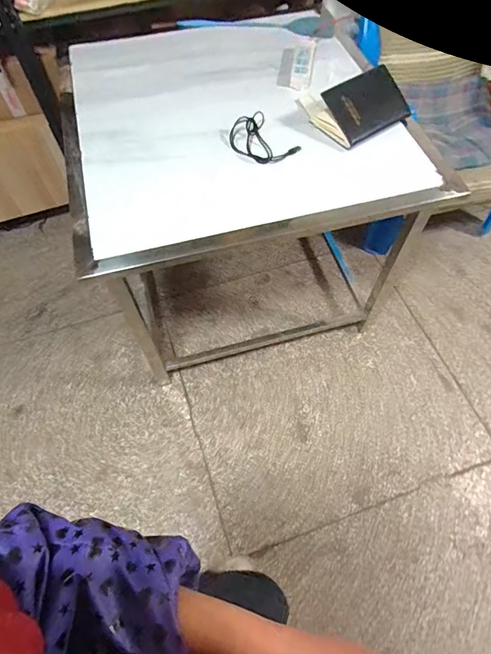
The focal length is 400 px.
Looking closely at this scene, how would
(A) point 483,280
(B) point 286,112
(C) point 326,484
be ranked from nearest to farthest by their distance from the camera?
(B) point 286,112 < (C) point 326,484 < (A) point 483,280

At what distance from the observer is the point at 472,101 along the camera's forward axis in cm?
157.9

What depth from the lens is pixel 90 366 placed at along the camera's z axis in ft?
4.70

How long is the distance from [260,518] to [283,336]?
60.2 cm

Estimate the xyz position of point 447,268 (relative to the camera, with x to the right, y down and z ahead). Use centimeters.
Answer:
(83.8, -24.1, 167.1)

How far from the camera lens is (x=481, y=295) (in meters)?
1.59

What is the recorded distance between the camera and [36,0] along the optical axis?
1161 millimetres

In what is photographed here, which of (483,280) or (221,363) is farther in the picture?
(483,280)

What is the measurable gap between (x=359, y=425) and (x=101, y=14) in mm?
1551

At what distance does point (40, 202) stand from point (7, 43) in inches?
23.25

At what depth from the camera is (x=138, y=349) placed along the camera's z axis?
4.734ft

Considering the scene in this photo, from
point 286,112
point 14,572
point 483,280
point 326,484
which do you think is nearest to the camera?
point 14,572

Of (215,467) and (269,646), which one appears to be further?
(215,467)

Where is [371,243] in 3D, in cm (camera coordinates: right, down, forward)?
(53.3, -35.2, 169.9)

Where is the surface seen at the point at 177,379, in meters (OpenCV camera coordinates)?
(-0.236, 0.180, 1.394)

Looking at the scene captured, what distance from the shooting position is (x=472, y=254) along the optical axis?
1712 millimetres

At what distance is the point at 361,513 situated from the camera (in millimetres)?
1193

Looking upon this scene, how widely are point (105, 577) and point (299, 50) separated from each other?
131.2cm

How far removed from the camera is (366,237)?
1691 millimetres

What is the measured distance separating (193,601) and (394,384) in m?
1.24

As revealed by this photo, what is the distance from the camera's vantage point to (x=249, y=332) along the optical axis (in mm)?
1517

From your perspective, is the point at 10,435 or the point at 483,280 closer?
the point at 10,435

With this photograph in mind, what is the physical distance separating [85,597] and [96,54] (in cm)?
136.5
